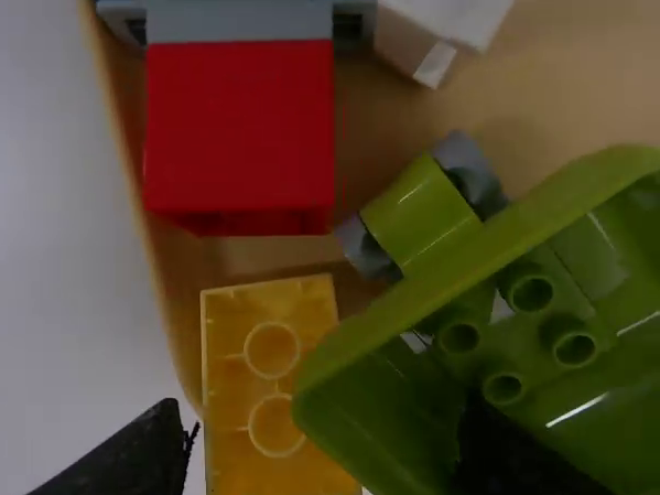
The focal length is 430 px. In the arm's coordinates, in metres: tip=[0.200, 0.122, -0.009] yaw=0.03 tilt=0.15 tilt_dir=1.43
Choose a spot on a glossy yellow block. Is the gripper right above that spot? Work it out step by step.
Glossy yellow block: at (261, 326)
Going straight down, the gripper lands at: (319, 423)
Offset right in the image ≈ -0.012 m
Offset up in the image ≈ 0.018 m
Image right, in the arm's axes = (cos(yaw), sin(yaw)) = (cos(0.03), sin(0.03)) = (1.000, 0.030)
Image up, in the arm's axes = (-sin(yaw), cos(yaw)) = (-0.030, 1.000)
Move = offset right * image right + offset up * image up = -0.012 * (1.000, 0.030) + 0.018 * (-0.030, 1.000) = (-0.013, 0.018) m
Target = tip + move = (0.200, 0.122) + (-0.013, 0.018) = (0.187, 0.140) m
Length of the move = sqrt((-0.013)^2 + 0.018^2) = 0.022 m
Lined up (within 0.02 m)? 0.022 >= 0.02, so no
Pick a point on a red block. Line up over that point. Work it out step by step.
Red block: at (239, 130)
Going straight down, the gripper lands at: (319, 423)
Offset right in the image ≈ -0.013 m
Offset up in the image ≈ 0.061 m
Image right, in the arm's axes = (cos(yaw), sin(yaw)) = (cos(0.03), sin(0.03)) = (1.000, 0.030)
Image up, in the arm's axes = (-sin(yaw), cos(yaw)) = (-0.030, 1.000)
Move = offset right * image right + offset up * image up = -0.013 * (1.000, 0.030) + 0.061 * (-0.030, 1.000) = (-0.015, 0.061) m
Target = tip + move = (0.200, 0.122) + (-0.015, 0.061) = (0.185, 0.183) m
Length of the move = sqrt((-0.015)^2 + 0.061^2) = 0.063 m
Already lined up (within 0.02 m)? 0.063 >= 0.02, so no
